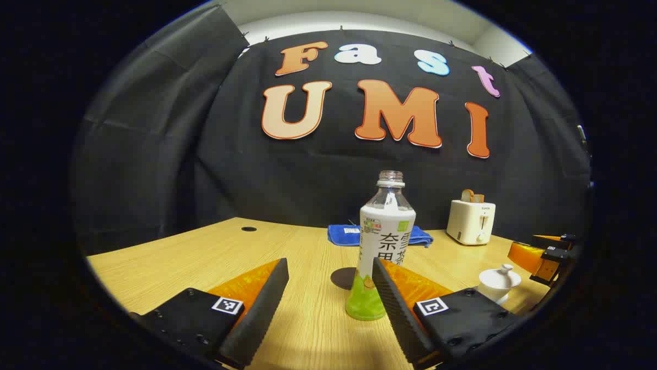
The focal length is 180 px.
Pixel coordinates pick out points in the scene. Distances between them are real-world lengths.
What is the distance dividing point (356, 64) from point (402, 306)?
899mm

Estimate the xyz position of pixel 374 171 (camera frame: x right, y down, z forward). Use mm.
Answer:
(169, -57, 622)

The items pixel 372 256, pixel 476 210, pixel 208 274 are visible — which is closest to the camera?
pixel 372 256

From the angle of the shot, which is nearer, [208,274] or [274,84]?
[208,274]

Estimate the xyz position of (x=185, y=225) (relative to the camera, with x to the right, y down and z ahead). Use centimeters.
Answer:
(-64.2, 19.9, 56.9)

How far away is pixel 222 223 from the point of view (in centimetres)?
56.8

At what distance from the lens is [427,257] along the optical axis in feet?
1.215

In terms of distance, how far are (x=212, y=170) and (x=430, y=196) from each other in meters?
0.905

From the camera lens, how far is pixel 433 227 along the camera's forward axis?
2.036 ft

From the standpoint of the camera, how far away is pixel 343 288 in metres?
0.255

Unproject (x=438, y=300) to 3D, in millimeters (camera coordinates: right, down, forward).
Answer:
(61, 71, 61)

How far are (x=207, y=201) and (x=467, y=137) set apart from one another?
1.204m

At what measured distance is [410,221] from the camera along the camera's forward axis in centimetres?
15.1

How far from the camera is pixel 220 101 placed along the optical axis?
627 mm

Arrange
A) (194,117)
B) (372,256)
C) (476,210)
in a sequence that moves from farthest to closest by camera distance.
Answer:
(194,117) → (476,210) → (372,256)

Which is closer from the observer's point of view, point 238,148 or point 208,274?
point 208,274

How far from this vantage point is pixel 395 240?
15.0 centimetres

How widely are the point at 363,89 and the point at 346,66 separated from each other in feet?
0.567

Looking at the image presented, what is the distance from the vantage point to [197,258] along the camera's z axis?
0.269 meters

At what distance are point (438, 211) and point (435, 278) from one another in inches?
17.32

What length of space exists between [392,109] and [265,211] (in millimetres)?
679

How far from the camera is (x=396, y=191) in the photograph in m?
0.169
